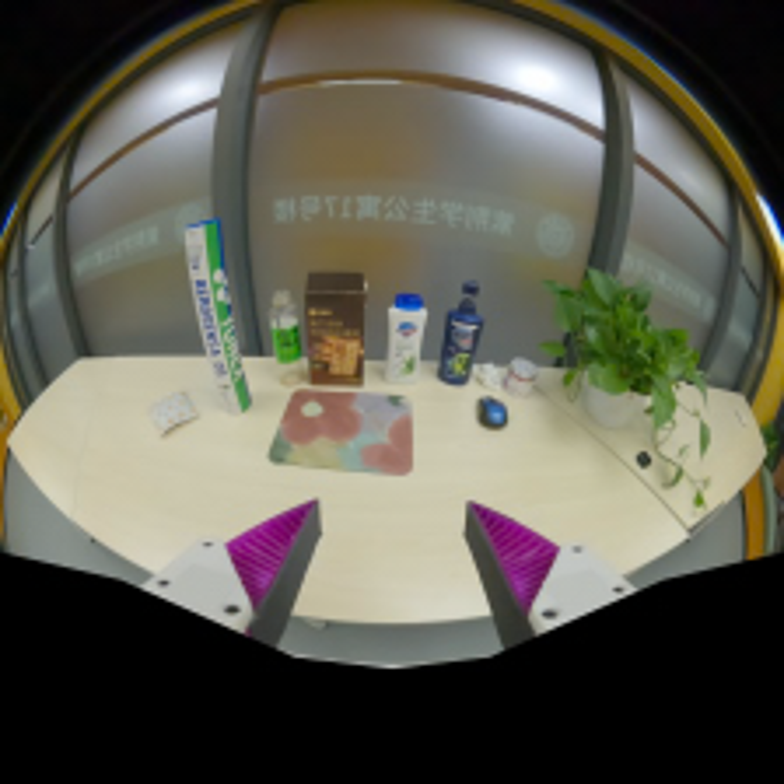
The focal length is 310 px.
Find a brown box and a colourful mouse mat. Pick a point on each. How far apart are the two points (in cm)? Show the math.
Brown box: at (337, 330), depth: about 59.0 cm
Colourful mouse mat: at (344, 432), depth: about 56.6 cm
Offset across the image: about 19.7 cm
Depth offset = 59.0 - 56.6 = 2.4 cm
Distance = sqrt(offset across the image^2 + depth offset^2) = sqrt(19.7^2 + 2.4^2) = 19.8 cm
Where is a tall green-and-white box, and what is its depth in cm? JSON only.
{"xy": [211, 316], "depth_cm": 44.2}
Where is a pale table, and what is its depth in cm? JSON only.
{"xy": [421, 509], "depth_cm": 45.0}
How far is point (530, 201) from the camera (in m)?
0.597
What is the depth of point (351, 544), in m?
0.395
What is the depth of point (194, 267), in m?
0.383
